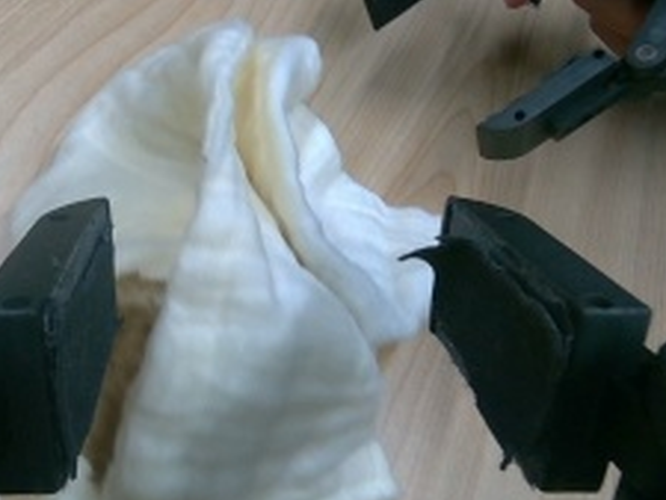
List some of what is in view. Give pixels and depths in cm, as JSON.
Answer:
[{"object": "cream cloth", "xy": [241, 347], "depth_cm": 11.1}]

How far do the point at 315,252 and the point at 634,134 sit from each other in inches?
8.75

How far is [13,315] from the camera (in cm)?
6.8

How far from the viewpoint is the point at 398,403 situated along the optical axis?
18.3 centimetres

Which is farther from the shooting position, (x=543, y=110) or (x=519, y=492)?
(x=543, y=110)

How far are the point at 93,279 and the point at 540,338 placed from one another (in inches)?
2.33

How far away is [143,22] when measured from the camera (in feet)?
0.744

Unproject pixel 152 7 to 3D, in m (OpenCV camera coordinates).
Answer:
(-0.068, -0.091, 0.233)

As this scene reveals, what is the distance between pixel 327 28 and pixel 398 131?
57 mm

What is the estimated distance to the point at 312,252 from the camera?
135 millimetres

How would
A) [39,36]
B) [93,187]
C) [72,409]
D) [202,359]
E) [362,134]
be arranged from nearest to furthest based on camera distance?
[72,409], [202,359], [93,187], [39,36], [362,134]

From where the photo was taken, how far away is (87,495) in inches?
4.89

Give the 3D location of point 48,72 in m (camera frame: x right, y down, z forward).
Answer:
(-0.092, -0.058, 0.198)

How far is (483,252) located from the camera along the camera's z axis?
0.098 meters

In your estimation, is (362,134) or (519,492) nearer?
(519,492)

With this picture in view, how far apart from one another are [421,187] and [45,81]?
0.132m

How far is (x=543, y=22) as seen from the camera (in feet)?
1.088

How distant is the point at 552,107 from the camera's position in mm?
208
